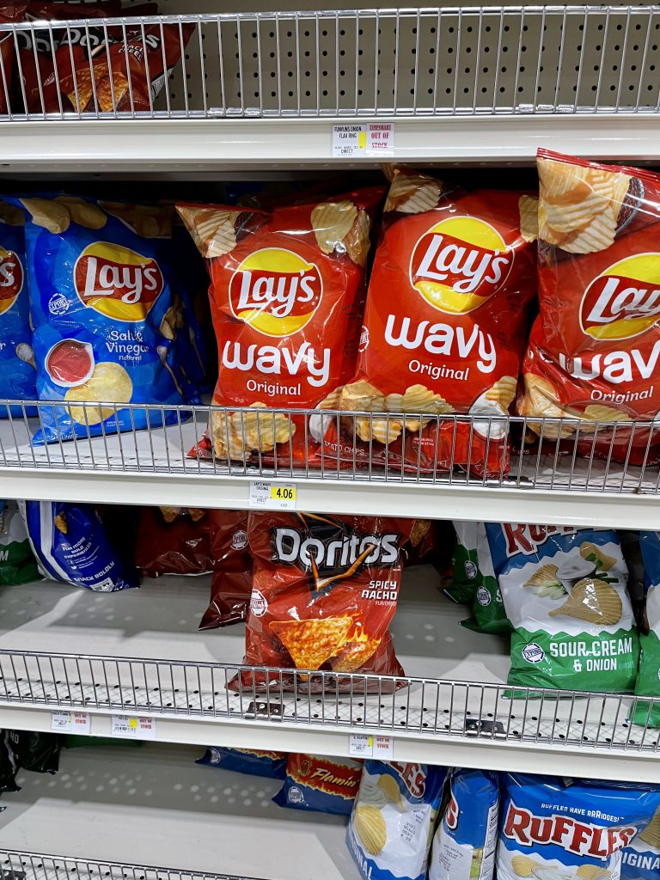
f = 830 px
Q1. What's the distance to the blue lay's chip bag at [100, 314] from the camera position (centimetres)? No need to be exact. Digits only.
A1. 98

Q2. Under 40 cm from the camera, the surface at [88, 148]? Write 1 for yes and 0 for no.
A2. 0

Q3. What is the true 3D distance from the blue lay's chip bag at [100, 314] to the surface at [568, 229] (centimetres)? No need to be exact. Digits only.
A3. 54

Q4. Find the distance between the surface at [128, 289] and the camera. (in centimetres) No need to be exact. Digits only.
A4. 100

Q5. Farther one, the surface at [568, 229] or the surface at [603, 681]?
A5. surface at [603, 681]

